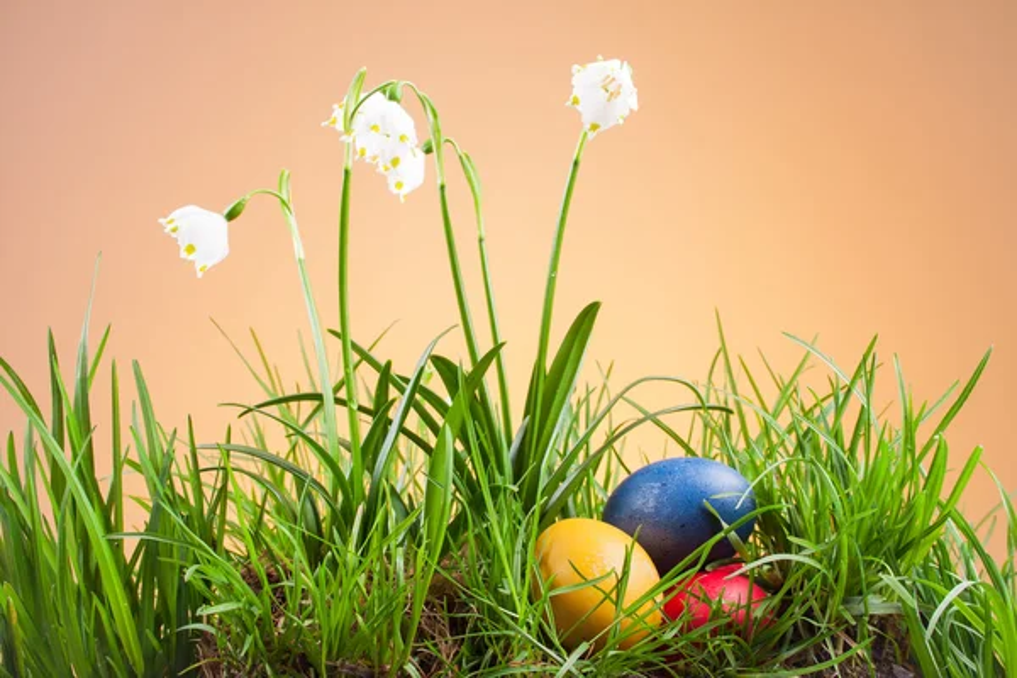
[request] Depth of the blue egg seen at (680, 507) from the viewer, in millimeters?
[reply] 683 mm
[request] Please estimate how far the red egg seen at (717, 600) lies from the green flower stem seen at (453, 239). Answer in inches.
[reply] 6.9 in
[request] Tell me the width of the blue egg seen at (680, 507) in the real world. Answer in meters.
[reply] 0.038 m
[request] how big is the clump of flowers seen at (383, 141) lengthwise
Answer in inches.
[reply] 1.6 in
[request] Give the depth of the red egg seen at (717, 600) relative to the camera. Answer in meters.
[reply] 0.628 m
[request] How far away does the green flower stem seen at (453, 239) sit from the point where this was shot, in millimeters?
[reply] 691 mm
